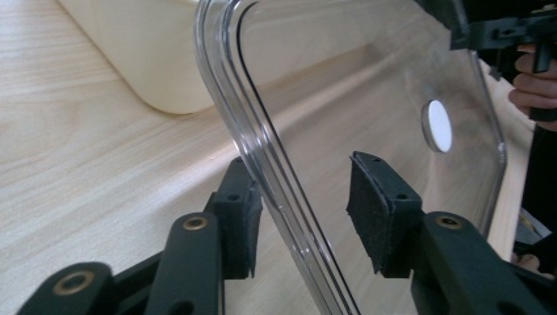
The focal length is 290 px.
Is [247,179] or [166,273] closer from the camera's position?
[166,273]

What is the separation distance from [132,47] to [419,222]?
14.2 cm

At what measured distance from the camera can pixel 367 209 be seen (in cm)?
8.5

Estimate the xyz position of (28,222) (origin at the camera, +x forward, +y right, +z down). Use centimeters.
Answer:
(11.4, -10.1, 2.6)

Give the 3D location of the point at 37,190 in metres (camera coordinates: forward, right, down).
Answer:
(0.121, -0.103, 0.014)

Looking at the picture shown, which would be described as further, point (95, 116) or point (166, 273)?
point (95, 116)

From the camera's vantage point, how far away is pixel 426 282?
0.221 feet

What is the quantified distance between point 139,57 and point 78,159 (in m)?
0.06

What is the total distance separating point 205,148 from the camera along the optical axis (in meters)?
0.17

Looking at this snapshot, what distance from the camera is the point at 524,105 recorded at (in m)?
0.32

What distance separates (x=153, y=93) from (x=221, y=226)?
10.8 centimetres

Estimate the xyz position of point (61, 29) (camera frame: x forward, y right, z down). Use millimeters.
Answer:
(169, -130, -77)

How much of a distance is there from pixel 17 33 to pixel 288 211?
18.4 centimetres

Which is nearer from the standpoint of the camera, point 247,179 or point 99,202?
point 247,179

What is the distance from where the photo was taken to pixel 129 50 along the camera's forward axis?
0.14 meters

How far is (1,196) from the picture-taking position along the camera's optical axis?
115 millimetres

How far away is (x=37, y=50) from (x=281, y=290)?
0.603 feet

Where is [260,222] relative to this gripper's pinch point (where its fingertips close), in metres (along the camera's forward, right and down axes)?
(0.038, -0.019, 0.027)

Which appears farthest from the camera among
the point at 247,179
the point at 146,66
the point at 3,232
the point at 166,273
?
the point at 146,66

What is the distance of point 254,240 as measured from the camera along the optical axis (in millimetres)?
82

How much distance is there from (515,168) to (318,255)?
34.3 cm

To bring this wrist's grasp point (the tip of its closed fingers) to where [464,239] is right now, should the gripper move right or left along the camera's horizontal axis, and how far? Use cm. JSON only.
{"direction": "right", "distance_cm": 3.2}

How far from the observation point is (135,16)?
119mm

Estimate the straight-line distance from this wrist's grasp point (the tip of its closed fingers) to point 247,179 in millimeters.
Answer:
33

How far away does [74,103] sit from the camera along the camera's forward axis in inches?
5.83

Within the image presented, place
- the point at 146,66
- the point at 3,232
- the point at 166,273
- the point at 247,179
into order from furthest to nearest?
the point at 146,66, the point at 3,232, the point at 247,179, the point at 166,273

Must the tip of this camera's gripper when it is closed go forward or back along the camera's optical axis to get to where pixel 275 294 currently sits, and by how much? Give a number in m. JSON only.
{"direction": "forward", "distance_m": 0.023}
